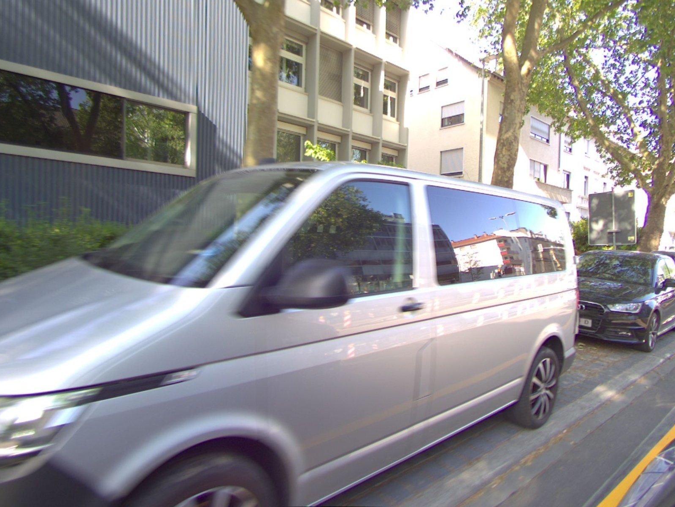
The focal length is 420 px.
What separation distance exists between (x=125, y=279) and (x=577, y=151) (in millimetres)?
40008

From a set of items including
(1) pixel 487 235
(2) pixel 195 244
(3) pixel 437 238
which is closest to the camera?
(2) pixel 195 244

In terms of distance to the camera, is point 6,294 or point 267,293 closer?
point 6,294

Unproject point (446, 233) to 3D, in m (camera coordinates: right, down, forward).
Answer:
(0.64, -0.11, 2.47)

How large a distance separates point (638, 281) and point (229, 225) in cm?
697

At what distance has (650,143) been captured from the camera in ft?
77.3

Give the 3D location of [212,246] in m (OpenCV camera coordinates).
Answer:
(-0.53, -0.03, 1.76)

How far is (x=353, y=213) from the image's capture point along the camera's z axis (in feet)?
6.50

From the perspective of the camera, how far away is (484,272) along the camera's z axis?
259 centimetres

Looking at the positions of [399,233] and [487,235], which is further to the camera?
[487,235]

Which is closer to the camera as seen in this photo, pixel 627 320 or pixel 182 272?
pixel 182 272

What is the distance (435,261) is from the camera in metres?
2.49

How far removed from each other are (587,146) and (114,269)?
42.2 m

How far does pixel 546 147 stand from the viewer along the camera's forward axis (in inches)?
1223

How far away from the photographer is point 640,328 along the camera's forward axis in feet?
20.2

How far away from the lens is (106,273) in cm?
177

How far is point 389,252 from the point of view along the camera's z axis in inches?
101

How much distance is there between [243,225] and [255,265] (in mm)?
1678

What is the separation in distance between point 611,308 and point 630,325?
328mm

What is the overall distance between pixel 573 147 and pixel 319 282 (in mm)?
38329

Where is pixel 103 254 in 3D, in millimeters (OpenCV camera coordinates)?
(-1194, 4, 2120)

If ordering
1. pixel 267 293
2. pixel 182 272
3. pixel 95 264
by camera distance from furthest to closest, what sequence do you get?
pixel 267 293, pixel 95 264, pixel 182 272

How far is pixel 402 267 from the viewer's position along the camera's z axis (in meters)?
2.42
